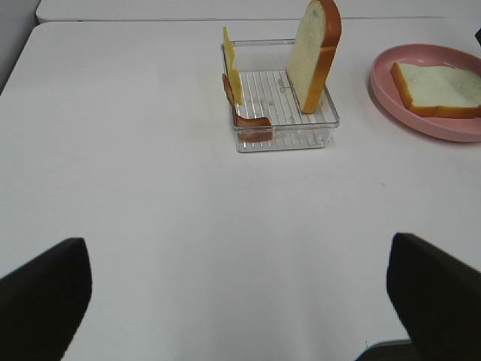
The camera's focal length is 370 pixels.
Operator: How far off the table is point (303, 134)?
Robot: 0.9 in.
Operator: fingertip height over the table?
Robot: 9.6 in.
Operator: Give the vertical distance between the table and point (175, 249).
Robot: 0.0 in.
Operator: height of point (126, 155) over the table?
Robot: 0.0 in.
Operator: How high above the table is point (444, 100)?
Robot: 0.9 in.
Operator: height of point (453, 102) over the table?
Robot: 0.9 in.
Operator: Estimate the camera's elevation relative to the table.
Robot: 14.0 in.
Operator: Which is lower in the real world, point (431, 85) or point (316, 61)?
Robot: Point (431, 85).
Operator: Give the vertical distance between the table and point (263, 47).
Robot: 1.2 in.
